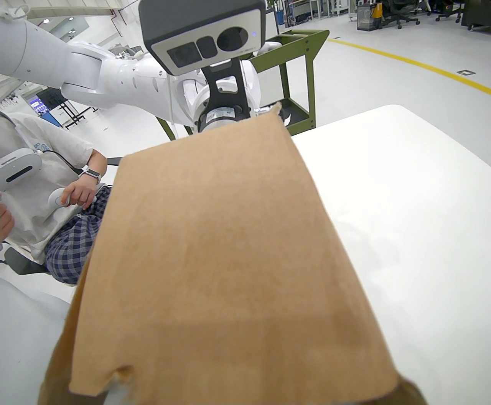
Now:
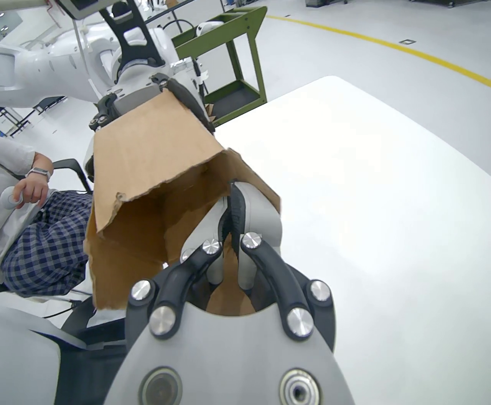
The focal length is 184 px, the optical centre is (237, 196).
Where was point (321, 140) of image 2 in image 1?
[384, 173]
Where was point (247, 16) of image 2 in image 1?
[308, 39]
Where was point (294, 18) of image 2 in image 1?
[344, 40]
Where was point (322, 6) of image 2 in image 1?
[374, 30]
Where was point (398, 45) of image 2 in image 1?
[456, 75]
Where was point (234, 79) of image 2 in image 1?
[282, 97]
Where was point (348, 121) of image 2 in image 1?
[415, 157]
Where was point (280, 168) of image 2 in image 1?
[336, 197]
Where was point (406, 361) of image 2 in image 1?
out of view
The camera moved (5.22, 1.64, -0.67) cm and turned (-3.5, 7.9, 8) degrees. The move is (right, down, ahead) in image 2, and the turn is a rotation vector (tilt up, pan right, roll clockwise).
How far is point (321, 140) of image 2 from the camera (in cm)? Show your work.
Match in image 1: (384, 173)
Lens distortion: too large to triangulate
Depth by eye ≈ 38.7 cm
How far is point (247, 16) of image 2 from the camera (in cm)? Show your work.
Match in image 1: (308, 39)
Lens distortion: too large to triangulate
Depth by eye ≈ 62.4 cm
